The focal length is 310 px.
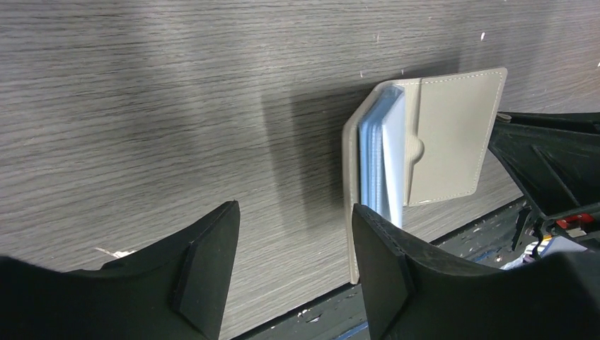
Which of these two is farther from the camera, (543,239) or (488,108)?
(543,239)

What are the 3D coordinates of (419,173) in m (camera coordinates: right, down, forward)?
(0.087, 0.002, 0.222)

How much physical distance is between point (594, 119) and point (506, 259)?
0.930 feet

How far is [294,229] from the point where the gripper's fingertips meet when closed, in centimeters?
6.3

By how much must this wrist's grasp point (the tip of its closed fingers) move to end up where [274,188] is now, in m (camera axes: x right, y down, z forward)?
(-0.013, -0.007, 0.038)

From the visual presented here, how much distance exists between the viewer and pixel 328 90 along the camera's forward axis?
0.179m

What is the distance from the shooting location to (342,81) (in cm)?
18.1

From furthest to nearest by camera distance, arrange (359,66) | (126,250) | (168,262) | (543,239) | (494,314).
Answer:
1. (543,239)
2. (359,66)
3. (126,250)
4. (168,262)
5. (494,314)

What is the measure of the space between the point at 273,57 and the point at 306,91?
2.7 centimetres

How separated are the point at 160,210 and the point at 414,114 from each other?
0.534 ft

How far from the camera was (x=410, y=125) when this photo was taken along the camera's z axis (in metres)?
0.203

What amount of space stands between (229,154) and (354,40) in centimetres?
9.6

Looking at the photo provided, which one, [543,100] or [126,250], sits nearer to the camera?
[126,250]

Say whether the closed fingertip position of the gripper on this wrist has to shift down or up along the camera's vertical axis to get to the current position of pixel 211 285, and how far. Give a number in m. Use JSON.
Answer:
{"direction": "down", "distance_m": 0.020}

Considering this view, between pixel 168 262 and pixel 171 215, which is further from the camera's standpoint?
pixel 171 215

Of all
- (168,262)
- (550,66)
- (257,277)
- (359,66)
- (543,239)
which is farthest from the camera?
(543,239)

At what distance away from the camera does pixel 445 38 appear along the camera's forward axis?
0.208 metres

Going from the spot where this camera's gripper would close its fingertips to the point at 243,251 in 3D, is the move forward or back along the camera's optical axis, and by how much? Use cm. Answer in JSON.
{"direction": "forward", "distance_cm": 4.5}

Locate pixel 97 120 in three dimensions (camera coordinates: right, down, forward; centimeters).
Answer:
(-8.6, -2.1, 12.9)

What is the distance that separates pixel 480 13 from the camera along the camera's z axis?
0.707 feet

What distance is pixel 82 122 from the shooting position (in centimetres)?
12.6

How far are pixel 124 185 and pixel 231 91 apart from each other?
6.8cm

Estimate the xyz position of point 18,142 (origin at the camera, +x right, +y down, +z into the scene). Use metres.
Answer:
(-0.110, -0.011, 0.118)

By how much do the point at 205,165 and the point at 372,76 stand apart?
0.375 ft

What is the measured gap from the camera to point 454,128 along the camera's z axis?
0.673ft

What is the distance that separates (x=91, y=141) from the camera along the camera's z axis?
130 mm

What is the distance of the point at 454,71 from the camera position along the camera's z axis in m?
0.226
